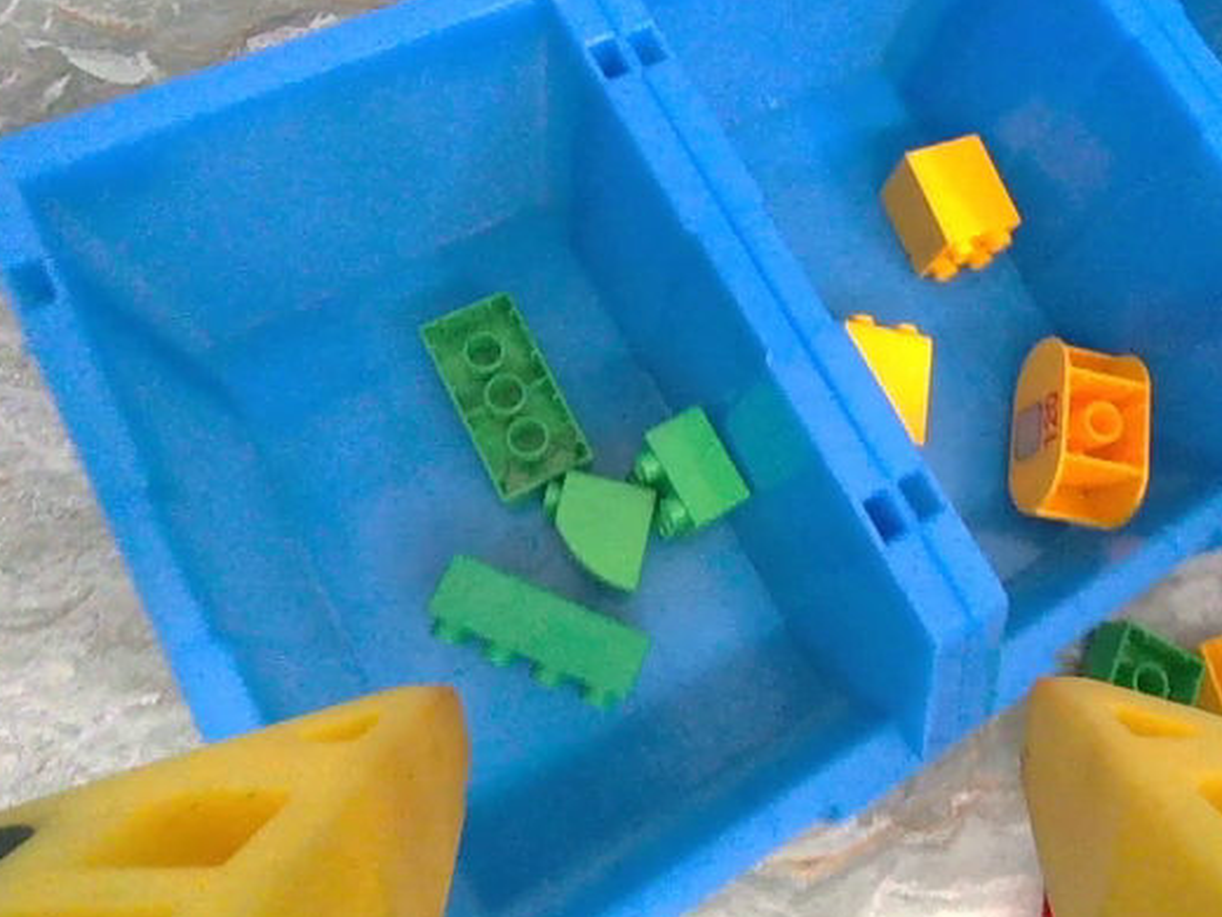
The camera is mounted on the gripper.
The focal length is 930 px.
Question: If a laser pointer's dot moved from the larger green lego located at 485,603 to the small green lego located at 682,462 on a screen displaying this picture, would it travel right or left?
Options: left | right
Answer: right

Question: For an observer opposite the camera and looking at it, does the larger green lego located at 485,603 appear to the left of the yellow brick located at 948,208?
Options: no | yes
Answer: no

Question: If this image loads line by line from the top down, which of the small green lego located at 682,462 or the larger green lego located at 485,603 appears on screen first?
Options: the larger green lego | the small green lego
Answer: the small green lego

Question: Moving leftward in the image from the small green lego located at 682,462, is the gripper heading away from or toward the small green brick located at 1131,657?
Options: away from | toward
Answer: away from

